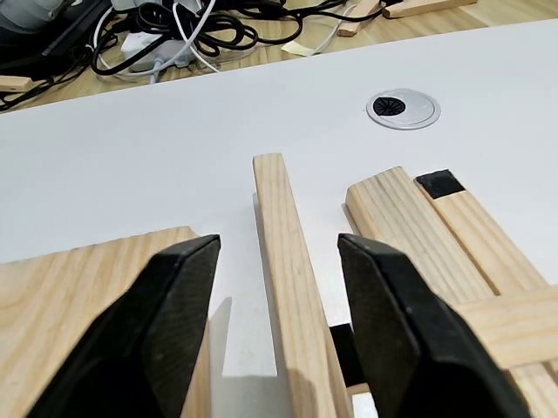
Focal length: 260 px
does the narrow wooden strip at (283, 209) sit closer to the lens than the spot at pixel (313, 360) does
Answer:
Nope
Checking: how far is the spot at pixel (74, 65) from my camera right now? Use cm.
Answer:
36.6 cm
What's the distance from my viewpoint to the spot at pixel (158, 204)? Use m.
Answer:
0.194 m
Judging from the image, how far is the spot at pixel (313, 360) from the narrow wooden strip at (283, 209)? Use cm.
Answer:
7.6 cm
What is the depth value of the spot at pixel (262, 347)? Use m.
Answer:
0.130 m
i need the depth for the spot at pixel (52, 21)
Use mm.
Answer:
383 mm
